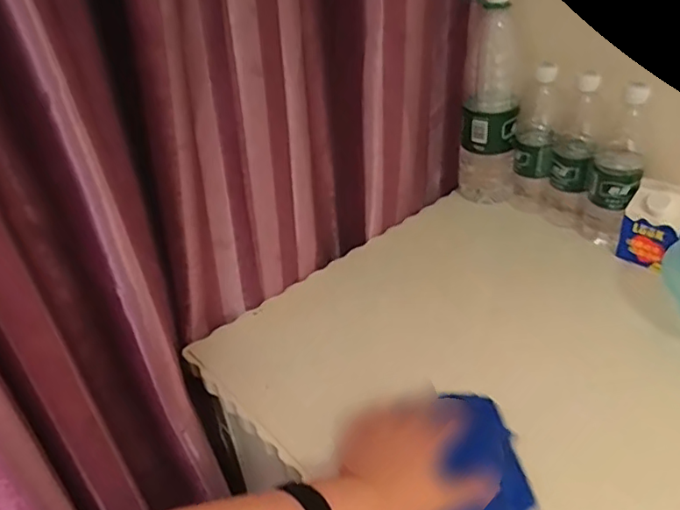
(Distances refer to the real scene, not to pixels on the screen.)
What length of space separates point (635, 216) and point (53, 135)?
0.68m

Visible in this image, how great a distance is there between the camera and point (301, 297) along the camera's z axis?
0.76m

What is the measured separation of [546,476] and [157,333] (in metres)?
0.40

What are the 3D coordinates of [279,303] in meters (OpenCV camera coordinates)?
(-0.082, 0.065, 0.767)

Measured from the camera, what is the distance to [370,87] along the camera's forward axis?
30.57 inches

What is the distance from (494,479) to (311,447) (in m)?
0.20

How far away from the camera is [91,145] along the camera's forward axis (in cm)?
49.7

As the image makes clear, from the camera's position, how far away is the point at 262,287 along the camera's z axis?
2.544 ft

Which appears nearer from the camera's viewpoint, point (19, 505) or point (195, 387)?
point (19, 505)

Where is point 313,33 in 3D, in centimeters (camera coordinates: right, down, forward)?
(-3.4, -28.3, 73.2)

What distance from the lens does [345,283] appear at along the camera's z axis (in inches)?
30.33

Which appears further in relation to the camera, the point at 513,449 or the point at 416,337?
the point at 416,337

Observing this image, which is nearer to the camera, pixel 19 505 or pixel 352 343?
pixel 19 505

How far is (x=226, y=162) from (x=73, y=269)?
8.14 inches

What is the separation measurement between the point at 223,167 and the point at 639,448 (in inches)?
20.93

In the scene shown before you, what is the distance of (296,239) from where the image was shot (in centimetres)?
77.4

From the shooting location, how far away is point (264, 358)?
69.2 centimetres

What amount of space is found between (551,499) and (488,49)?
592 millimetres

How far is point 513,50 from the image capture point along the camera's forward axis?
0.81 metres

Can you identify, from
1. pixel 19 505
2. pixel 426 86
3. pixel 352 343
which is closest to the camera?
pixel 19 505

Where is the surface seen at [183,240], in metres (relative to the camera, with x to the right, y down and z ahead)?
(-0.176, -0.016, 0.644)

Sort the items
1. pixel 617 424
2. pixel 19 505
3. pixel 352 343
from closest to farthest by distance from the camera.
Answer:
pixel 19 505 < pixel 617 424 < pixel 352 343

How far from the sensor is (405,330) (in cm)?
71.1
